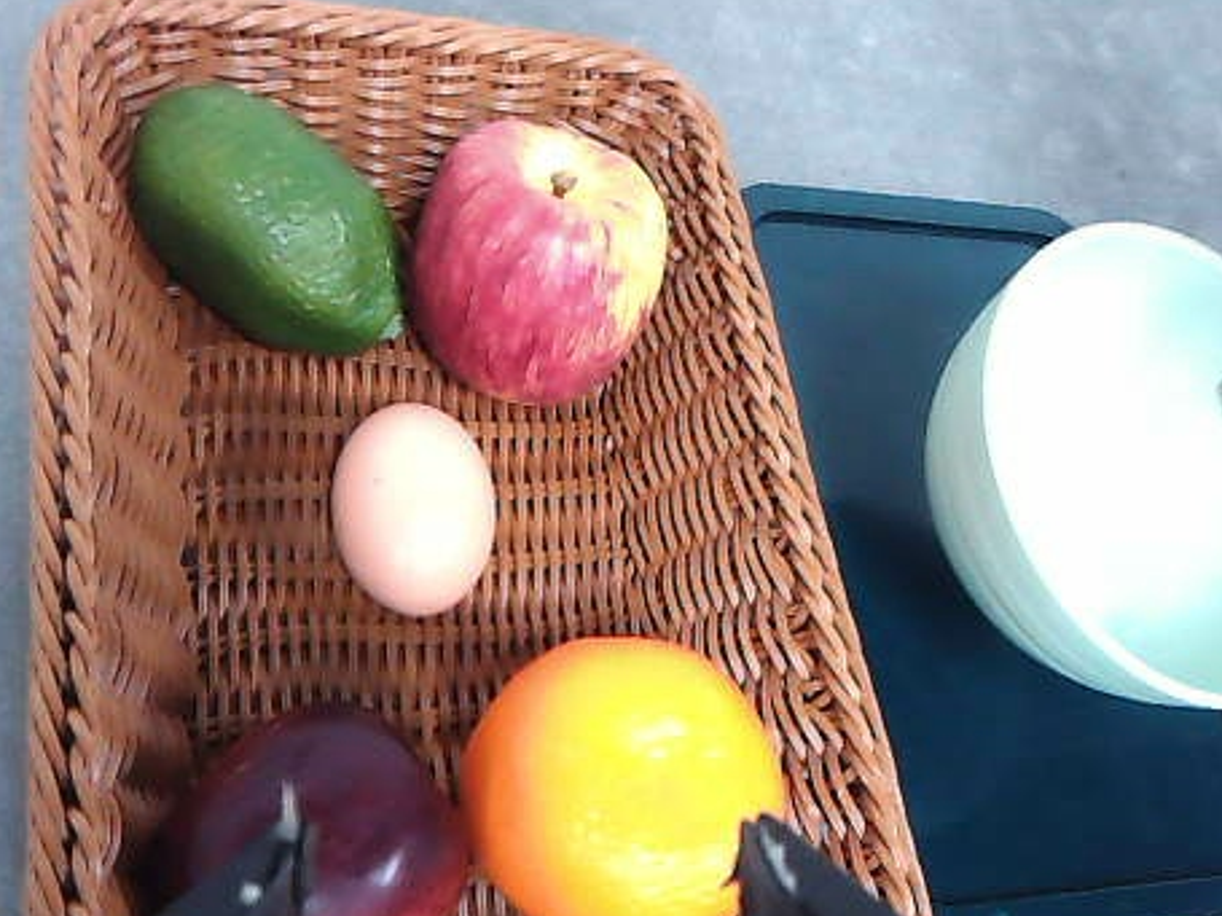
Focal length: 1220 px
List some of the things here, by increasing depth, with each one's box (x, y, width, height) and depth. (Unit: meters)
- brown egg: [330, 403, 167, 215]; 0.311 m
- green avocado: [132, 83, 271, 274]; 0.317 m
- red apple: [411, 118, 255, 285]; 0.318 m

